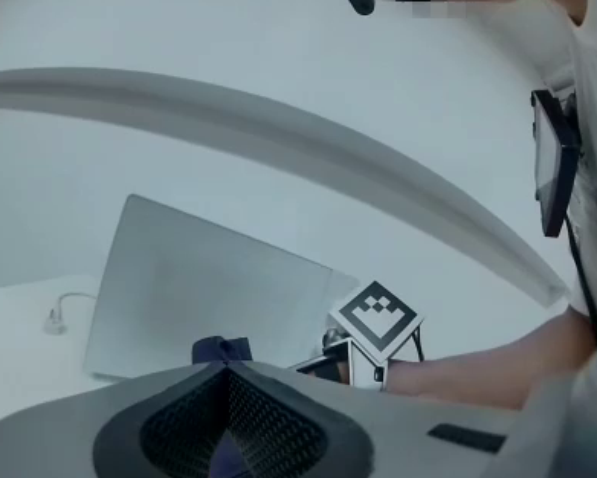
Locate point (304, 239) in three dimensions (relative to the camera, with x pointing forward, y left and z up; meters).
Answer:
(0.882, -0.023, 0.000)

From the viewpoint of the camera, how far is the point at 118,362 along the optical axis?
0.702 ft

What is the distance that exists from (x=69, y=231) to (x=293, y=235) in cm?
93.3

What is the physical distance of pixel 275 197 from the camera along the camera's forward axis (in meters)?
0.861

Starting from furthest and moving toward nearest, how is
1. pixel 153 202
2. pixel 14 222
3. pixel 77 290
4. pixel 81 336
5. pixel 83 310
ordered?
pixel 14 222 → pixel 77 290 → pixel 83 310 → pixel 81 336 → pixel 153 202

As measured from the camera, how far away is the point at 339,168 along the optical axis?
933mm

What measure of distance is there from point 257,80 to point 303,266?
0.667 meters

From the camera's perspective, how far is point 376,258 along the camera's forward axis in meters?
0.957

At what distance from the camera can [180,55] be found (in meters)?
0.629

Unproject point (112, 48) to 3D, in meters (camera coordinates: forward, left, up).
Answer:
(0.556, 0.654, 0.786)

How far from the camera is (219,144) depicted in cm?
81.5

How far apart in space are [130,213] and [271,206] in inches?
25.66

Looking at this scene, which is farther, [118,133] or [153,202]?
[118,133]

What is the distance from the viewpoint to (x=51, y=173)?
61.3 cm

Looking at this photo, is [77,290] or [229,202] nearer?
[77,290]

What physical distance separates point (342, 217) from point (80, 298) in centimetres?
90.3

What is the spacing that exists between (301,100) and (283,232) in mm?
466

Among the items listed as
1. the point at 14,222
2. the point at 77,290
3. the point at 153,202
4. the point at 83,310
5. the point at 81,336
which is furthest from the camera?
the point at 14,222

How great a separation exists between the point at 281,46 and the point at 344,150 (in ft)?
1.498

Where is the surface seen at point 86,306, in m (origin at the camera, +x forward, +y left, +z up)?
(0.354, 0.460, -0.153)

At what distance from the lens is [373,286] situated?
0.755 feet

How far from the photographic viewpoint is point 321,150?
91.5 cm
